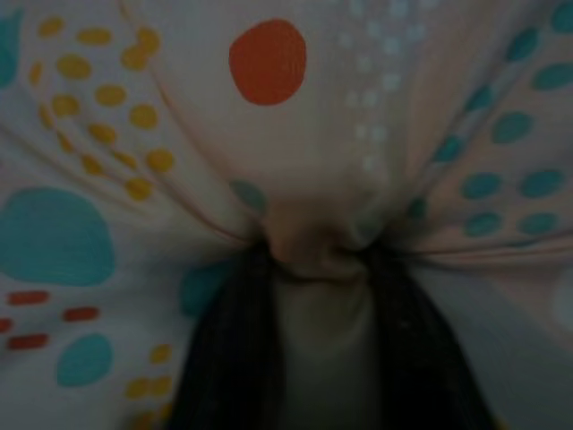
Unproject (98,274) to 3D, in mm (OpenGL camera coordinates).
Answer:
(-47, -15, -90)

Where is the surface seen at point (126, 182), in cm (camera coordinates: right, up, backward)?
(-4.0, 0.8, -9.1)

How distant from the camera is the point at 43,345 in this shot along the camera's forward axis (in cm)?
8.6

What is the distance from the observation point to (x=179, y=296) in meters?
0.094

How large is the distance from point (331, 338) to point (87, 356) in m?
0.056

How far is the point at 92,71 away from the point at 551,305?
0.115 metres

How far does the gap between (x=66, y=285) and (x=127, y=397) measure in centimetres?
3.1

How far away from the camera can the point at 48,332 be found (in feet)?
0.289

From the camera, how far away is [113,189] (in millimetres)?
90

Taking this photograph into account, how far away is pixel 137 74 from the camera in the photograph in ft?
0.263

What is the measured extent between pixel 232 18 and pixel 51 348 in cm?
8.4

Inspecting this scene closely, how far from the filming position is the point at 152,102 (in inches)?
3.42

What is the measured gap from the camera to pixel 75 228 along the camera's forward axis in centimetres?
8.7

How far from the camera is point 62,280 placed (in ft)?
0.289

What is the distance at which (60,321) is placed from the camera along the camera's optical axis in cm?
9.0

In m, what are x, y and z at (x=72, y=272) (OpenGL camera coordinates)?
(-0.052, -0.014, -0.088)

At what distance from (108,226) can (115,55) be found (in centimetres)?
3.9

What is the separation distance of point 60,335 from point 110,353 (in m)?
0.014
